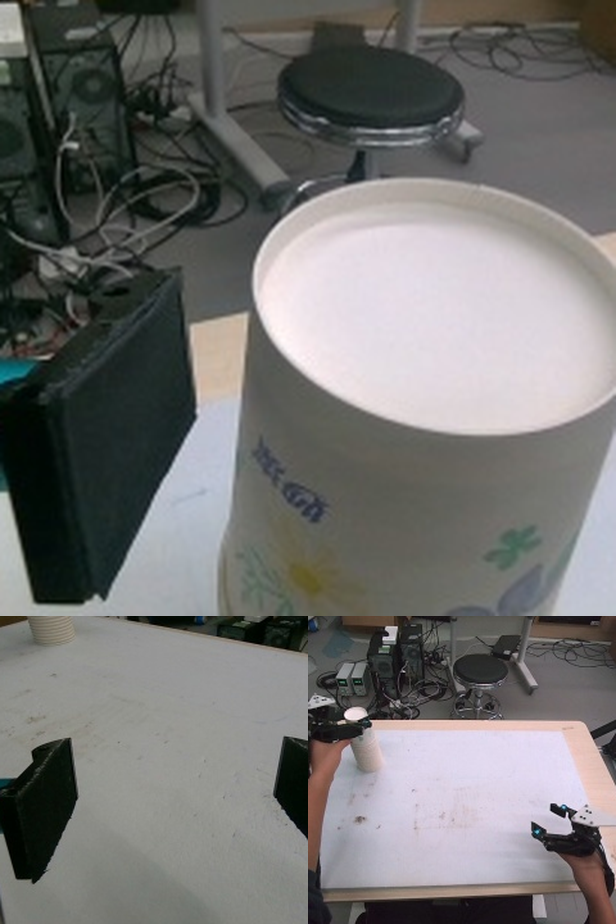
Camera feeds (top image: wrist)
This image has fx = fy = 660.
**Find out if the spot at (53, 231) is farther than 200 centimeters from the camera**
No

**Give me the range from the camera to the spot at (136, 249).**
About 144.1 centimeters.

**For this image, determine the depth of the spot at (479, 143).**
The spot at (479, 143) sits about 174.2 centimeters away.

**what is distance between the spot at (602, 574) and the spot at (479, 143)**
Around 163.1 centimeters, point to point.

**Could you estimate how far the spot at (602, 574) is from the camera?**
Around 24.8 centimeters.

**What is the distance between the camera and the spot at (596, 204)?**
It's roughly 163.6 centimeters from the lens.

